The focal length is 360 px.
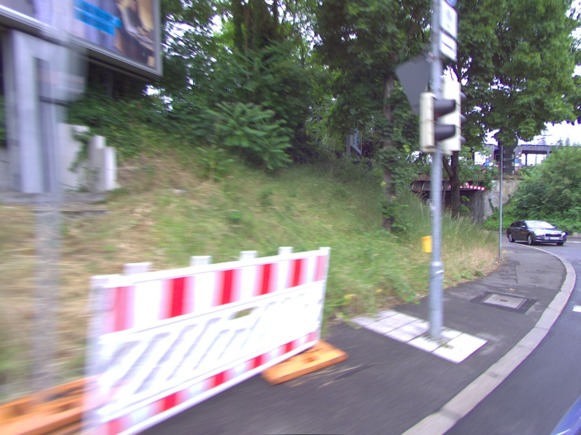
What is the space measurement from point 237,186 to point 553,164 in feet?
110

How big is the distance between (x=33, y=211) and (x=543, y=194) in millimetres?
37710

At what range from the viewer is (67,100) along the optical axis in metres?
2.23

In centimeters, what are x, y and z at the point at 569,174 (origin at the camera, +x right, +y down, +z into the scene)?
(2365, -347, 2948)

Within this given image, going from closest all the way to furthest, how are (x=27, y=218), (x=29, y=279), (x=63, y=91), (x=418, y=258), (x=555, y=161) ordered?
1. (x=63, y=91)
2. (x=29, y=279)
3. (x=27, y=218)
4. (x=418, y=258)
5. (x=555, y=161)

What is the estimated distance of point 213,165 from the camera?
26.3 feet

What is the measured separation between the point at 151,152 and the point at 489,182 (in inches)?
1461

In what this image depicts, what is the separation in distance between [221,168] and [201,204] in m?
1.44

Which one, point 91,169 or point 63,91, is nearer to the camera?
point 63,91

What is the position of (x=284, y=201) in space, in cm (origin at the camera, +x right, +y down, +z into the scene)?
(-14, -36, 833)

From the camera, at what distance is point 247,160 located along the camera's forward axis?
934 cm

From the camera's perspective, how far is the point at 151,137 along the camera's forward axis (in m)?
8.43

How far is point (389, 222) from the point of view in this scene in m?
8.89

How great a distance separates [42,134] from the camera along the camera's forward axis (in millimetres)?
6047

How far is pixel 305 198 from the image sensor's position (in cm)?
934

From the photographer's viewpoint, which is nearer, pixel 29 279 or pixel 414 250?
pixel 29 279

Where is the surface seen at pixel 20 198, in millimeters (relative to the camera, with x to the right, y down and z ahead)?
(-4082, -278, 5645)

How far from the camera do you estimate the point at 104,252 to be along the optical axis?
199 inches

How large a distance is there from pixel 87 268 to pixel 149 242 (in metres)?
0.95

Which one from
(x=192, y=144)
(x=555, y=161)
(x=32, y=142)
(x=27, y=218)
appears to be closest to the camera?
(x=27, y=218)

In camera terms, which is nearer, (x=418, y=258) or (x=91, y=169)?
(x=91, y=169)

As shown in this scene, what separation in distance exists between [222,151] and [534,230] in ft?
64.9

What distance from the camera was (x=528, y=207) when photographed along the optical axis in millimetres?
32816
